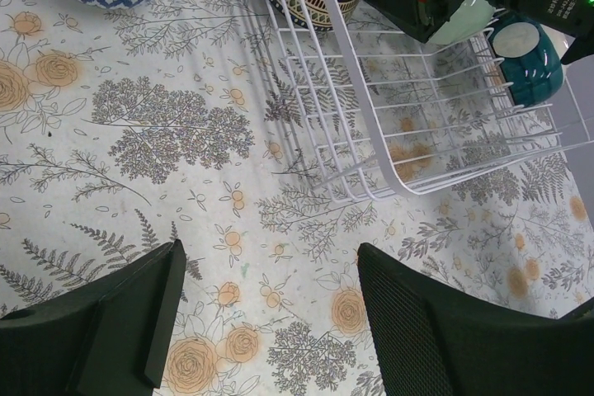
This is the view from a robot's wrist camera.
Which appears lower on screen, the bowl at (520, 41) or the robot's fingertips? The robot's fingertips.
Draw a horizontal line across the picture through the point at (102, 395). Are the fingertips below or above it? Above.
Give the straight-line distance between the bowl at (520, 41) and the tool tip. 0.407 metres.
